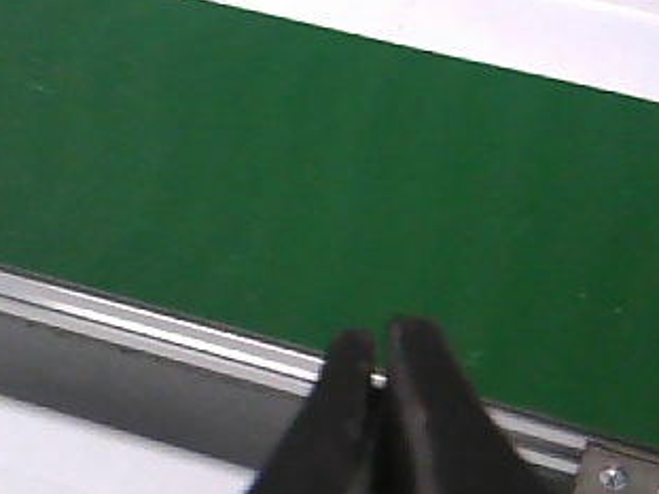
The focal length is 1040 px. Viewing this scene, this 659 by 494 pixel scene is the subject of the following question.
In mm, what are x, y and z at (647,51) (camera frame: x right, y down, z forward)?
(160, -98, 513)

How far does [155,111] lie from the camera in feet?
1.213

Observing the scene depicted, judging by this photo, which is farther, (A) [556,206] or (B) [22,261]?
(A) [556,206]

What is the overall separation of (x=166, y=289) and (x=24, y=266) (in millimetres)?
44

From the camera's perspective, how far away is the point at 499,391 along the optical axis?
0.979 feet

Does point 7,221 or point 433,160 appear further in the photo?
point 433,160

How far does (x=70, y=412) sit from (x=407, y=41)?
0.812 ft

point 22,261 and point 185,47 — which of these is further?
point 185,47

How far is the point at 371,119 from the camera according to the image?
1.214 feet

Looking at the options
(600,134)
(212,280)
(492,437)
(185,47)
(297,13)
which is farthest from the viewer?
(297,13)

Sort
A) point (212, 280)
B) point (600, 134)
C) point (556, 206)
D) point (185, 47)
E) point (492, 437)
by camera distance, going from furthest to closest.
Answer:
point (185, 47)
point (600, 134)
point (556, 206)
point (212, 280)
point (492, 437)

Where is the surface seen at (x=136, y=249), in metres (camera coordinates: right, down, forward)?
(-0.059, 0.000, 0.328)

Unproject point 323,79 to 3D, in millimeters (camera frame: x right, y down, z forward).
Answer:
(-3, -62, 384)

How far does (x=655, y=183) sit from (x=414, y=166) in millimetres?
83

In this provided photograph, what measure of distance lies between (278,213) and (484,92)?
97mm

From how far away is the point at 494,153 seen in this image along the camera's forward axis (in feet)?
1.184

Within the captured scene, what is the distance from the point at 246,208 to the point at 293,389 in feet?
0.203

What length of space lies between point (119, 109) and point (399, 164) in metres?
0.101

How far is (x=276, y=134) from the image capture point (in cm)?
36.4

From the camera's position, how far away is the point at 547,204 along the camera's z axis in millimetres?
346

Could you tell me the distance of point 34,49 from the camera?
0.390 metres

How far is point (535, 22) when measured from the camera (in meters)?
0.527

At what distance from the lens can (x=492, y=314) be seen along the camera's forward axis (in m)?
0.316
